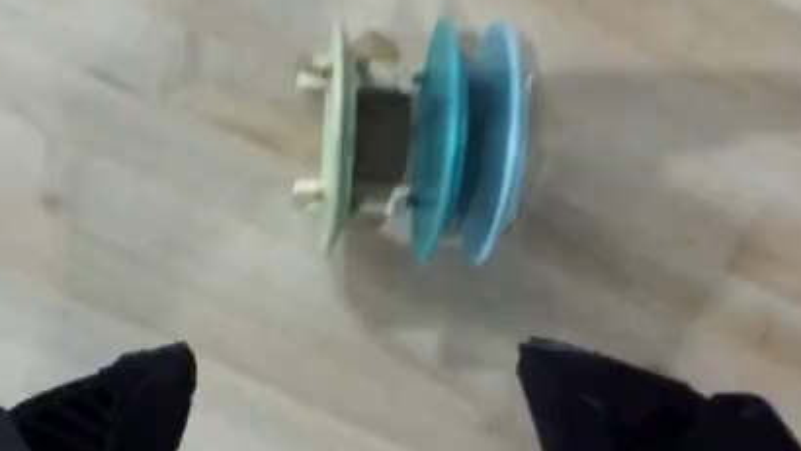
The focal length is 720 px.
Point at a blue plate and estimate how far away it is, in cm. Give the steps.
Pixel: (497, 75)
Edge pixels: (489, 255), (503, 23)
Span in pixels = sqrt((503 - 489)^2 + (255 - 23)^2) = 232 px
Physical span ≈ 9.9 cm
Distance = focal length * physical span / span in pixels = 720 * 9.9 / 232 = 30.7 cm
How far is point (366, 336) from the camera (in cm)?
43.7
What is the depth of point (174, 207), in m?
0.432
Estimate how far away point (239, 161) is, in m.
0.421
